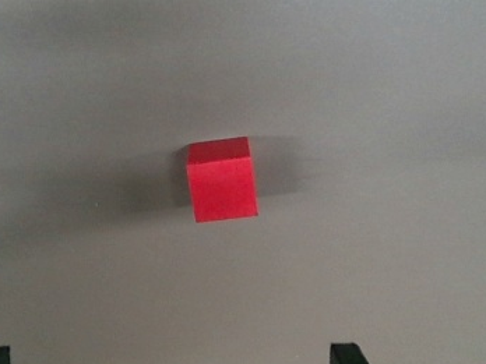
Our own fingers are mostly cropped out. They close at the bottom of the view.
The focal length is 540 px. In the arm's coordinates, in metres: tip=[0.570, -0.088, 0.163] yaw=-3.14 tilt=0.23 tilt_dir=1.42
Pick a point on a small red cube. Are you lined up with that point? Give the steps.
Small red cube: at (221, 163)
Where the gripper would land: (193, 184)
Gap right in the picture: about 0.015 m
Gap up in the picture: about 0.012 m
Picture right, in the arm's axes = (cos(yaw), sin(yaw)) = (cos(-3.14), sin(-3.14)) = (-1.000, -0.002)
Picture up, in the arm's axes = (-sin(yaw), cos(yaw)) = (0.002, -1.000)
Move = gap right * picture right + gap up * picture up = 0.015 * (-1.000, -0.002) + 0.012 * (0.002, -1.000) = (-0.015, -0.012) m
Goal = tip + move = (0.570, -0.088) + (-0.015, -0.012) = (0.555, -0.100) m
Length of the move = sqrt((-0.015)^2 + (-0.012)^2) = 0.019 m
Lined up (within 0.02 m)? 0.019 < 0.02, so yes
